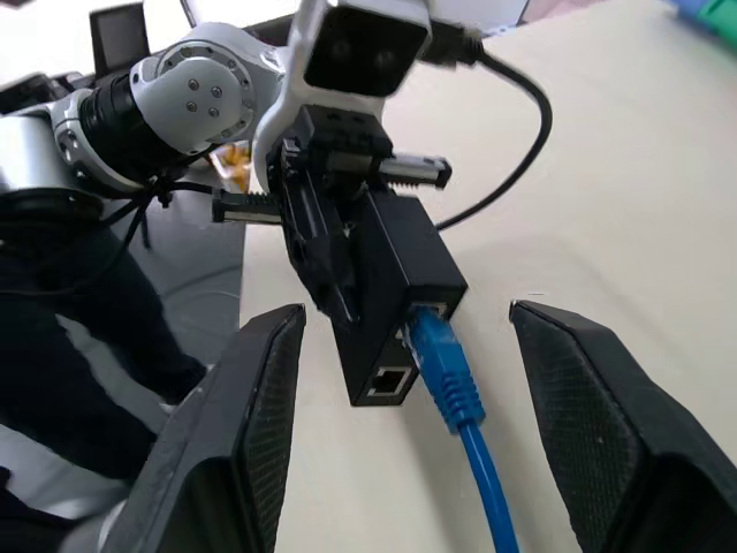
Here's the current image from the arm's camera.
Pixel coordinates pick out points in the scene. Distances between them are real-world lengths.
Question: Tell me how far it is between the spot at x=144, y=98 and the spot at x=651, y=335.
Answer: 31.2 cm

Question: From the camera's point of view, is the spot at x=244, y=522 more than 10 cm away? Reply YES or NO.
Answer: NO

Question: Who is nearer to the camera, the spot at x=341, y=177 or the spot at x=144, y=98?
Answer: the spot at x=341, y=177

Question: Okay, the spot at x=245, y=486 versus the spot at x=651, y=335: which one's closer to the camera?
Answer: the spot at x=245, y=486

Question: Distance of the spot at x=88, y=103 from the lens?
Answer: 25.0 cm

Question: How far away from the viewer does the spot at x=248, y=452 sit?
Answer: 6.0 cm

